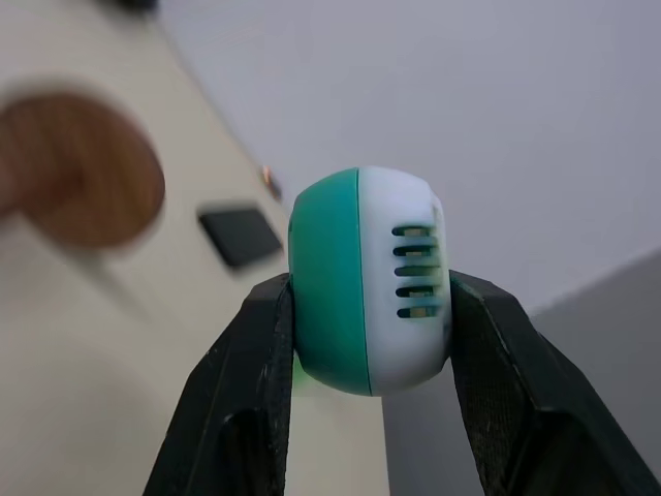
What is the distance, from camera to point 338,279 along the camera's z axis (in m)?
0.086

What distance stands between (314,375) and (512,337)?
1.73 inches

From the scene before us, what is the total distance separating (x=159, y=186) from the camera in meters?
0.194

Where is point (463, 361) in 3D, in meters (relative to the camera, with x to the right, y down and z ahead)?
(0.028, 0.023, 0.081)

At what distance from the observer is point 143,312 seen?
0.790ft

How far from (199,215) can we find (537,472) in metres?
0.351

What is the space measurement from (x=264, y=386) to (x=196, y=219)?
1.059 ft

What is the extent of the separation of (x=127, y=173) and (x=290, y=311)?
132mm

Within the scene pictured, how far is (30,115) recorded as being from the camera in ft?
0.523

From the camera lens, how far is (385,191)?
0.091 m

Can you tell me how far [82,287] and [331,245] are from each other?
0.184 m

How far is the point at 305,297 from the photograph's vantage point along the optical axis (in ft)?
0.300

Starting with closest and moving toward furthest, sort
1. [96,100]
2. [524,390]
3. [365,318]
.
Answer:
[524,390] < [365,318] < [96,100]

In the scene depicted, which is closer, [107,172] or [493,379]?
[493,379]

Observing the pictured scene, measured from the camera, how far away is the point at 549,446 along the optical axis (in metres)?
0.060

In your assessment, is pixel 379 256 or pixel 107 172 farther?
pixel 107 172

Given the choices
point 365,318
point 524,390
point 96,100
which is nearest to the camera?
point 524,390

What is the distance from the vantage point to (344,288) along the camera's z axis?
8.5 cm

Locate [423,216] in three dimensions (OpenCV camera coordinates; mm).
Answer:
(22, -7, 89)

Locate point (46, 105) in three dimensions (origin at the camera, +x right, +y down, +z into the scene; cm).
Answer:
(-11.0, -5.6, 16.1)

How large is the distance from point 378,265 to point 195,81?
0.597 meters

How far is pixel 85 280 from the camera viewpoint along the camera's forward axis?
8.64 inches
